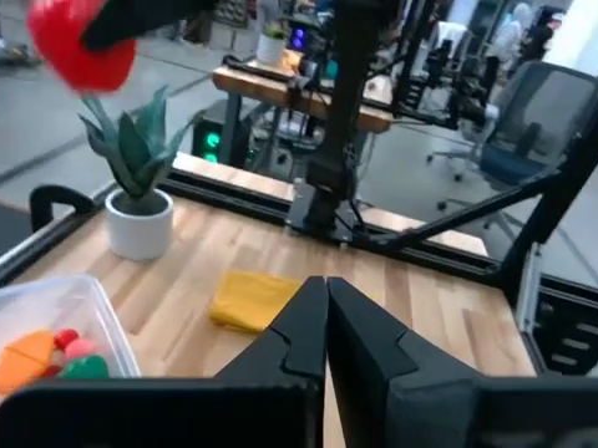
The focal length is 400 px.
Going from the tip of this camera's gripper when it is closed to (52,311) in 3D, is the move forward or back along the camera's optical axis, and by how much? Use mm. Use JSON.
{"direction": "forward", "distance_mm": 334}

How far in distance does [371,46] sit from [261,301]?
1.280 ft

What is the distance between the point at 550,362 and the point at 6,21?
18.734ft

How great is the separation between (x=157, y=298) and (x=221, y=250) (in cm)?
15.1

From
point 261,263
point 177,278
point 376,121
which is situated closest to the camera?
point 177,278

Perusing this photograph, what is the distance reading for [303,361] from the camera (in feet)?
0.20

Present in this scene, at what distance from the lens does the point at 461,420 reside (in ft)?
0.13

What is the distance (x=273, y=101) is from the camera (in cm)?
178.8

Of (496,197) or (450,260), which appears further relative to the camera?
(450,260)

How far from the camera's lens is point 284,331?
0.07m

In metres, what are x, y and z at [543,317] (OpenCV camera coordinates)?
(0.466, 0.179, 0.766)

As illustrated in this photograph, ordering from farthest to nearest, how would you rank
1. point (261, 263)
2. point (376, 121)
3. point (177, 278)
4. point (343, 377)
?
point (376, 121) > point (261, 263) > point (177, 278) > point (343, 377)

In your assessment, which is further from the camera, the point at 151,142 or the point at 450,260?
the point at 450,260

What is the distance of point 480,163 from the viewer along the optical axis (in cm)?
293.8

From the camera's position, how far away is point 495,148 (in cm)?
311.6

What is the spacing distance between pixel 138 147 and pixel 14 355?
0.920ft

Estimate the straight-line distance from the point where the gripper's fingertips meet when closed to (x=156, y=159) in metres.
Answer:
0.48

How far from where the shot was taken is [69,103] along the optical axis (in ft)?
11.45

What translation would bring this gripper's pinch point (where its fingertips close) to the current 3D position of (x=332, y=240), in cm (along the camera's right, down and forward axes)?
(5.2, 1.2, 64.9)

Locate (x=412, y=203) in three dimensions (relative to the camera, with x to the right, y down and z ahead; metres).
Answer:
(0.862, -0.155, 3.070)

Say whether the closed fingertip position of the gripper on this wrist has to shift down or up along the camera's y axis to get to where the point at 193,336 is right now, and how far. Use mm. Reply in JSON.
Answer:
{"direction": "down", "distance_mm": 123}

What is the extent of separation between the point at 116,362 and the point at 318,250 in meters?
0.42

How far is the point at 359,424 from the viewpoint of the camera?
73mm

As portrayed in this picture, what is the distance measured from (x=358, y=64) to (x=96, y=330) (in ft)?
1.59

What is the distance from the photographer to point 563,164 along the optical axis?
634mm

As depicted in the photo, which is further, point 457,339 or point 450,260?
point 450,260

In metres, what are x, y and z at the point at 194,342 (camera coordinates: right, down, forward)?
(-0.130, 0.149, 0.500)
